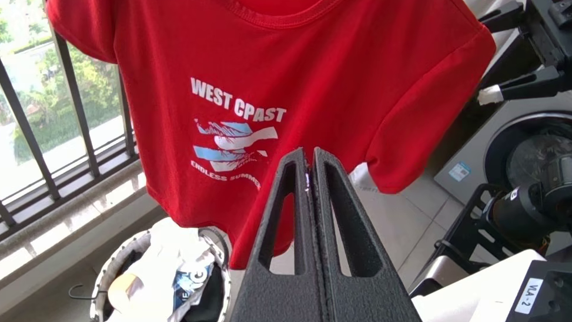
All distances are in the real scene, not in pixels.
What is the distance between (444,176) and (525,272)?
5.708 ft

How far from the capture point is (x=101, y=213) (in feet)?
3.836

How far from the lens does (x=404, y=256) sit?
1.738m

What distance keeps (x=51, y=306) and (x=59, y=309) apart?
28 millimetres

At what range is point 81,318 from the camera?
1214 mm

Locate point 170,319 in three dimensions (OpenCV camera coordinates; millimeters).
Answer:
(-304, 415, 973)

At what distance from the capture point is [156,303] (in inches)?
38.85

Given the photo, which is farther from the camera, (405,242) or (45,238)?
(405,242)

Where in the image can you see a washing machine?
[544, 149]

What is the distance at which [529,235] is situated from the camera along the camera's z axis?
653 mm

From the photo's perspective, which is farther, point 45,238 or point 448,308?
point 45,238

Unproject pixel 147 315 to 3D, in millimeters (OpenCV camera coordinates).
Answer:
(-363, 402, 969)

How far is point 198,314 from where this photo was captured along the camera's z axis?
40.15 inches

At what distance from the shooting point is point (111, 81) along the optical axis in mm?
1060

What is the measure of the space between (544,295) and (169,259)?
3.084 ft

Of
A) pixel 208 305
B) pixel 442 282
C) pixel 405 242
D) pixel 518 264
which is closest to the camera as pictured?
pixel 518 264

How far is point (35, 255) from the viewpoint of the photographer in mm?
1046

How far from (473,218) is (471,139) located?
4.029 ft
